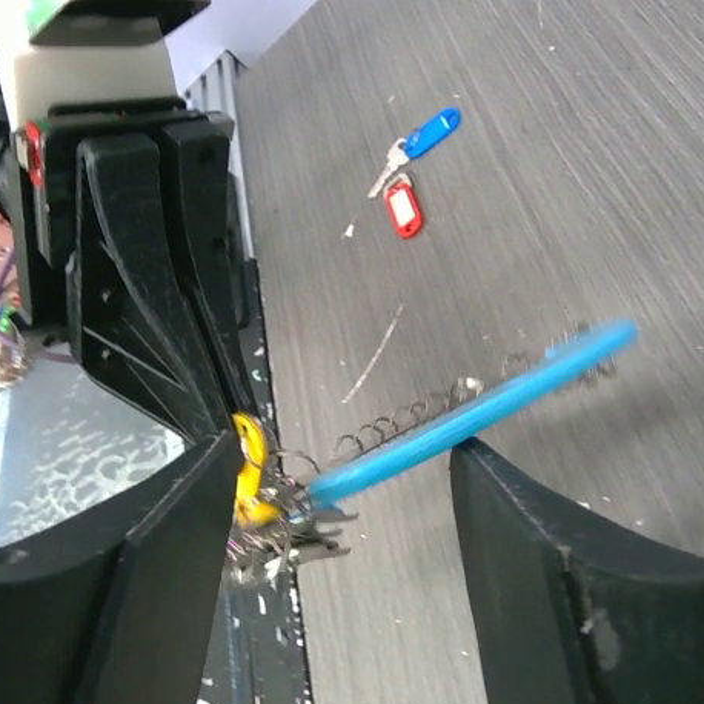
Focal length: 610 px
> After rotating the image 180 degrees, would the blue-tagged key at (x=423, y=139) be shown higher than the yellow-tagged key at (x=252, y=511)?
No.
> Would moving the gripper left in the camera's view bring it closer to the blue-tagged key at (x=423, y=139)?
No.
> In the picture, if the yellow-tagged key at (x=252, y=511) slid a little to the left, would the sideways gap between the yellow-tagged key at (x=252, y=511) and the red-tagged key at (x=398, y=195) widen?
Yes.
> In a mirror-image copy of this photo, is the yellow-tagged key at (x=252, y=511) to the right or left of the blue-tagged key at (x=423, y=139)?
Right.
